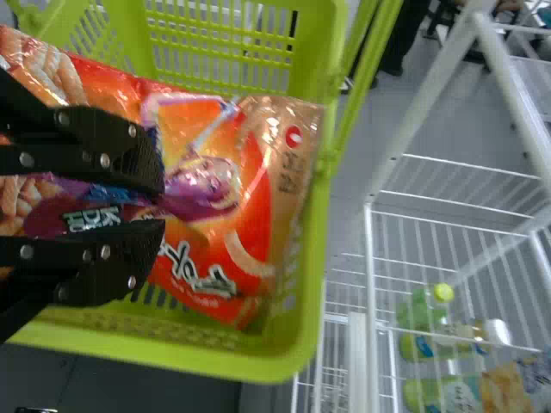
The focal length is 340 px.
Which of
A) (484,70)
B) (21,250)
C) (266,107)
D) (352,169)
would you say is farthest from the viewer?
(484,70)

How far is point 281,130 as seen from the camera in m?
0.210

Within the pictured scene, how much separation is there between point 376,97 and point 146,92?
5.713 ft

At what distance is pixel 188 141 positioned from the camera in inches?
7.88

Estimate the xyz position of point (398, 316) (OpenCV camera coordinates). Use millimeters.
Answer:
(234, 221, 666)

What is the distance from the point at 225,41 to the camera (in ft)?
1.337

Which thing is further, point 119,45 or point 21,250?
point 119,45

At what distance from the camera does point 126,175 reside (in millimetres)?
147

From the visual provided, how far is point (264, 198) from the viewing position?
20.4 centimetres

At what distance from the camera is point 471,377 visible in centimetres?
51.8

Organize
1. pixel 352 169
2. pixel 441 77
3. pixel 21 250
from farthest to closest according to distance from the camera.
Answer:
pixel 352 169 > pixel 441 77 > pixel 21 250

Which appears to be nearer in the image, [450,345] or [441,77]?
[441,77]

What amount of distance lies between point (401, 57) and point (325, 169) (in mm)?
1907

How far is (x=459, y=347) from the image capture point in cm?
54.5

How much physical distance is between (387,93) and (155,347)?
1.870m

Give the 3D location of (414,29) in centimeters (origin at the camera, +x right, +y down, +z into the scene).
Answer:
(68.8, -89.3, 171.2)

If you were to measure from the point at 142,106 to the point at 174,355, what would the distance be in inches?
5.55

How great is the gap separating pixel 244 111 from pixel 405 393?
595 millimetres

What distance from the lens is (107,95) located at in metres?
0.192

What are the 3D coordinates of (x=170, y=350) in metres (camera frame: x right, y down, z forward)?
(-0.058, 0.078, 0.180)

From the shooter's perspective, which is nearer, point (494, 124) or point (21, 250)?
point (21, 250)

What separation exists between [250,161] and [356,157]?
1365 millimetres

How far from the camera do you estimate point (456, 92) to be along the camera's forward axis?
192.1 centimetres
